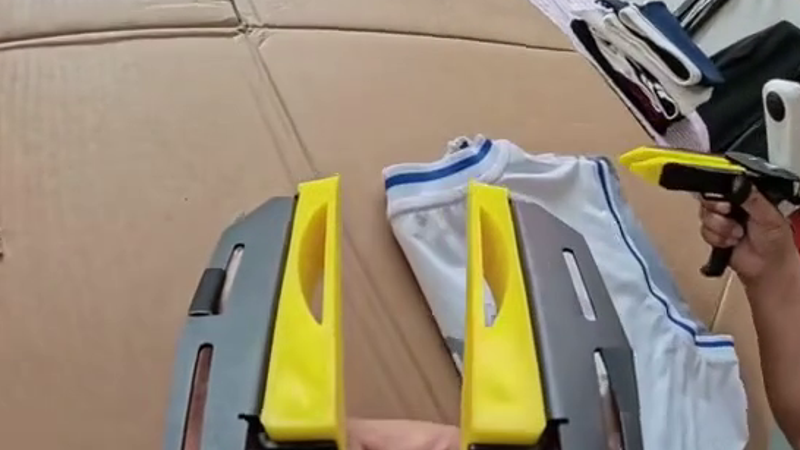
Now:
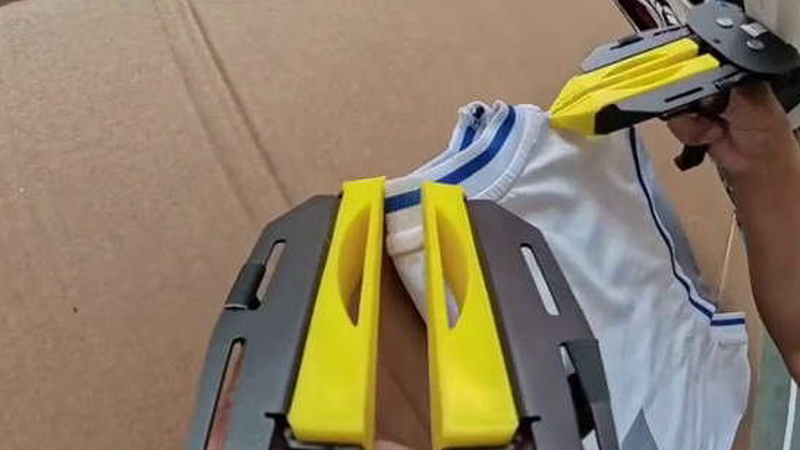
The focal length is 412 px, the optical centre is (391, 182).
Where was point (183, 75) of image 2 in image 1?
[258, 105]
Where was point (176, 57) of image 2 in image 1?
[254, 93]
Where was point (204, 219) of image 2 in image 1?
[266, 191]
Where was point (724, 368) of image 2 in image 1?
[718, 391]
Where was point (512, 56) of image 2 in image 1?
[503, 119]
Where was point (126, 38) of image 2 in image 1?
[220, 77]
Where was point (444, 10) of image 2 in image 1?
[448, 83]
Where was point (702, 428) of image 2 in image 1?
[701, 446]
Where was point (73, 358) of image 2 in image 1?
[161, 261]
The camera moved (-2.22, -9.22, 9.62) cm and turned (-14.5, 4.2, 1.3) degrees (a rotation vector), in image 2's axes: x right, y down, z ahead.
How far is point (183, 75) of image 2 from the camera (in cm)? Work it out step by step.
In image 1: (258, 105)
Lens distortion: too large to triangulate
Estimated depth ≈ 24.1 cm
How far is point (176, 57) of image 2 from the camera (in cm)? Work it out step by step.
In image 1: (254, 93)
Lens distortion: too large to triangulate
Estimated depth ≈ 24.2 cm
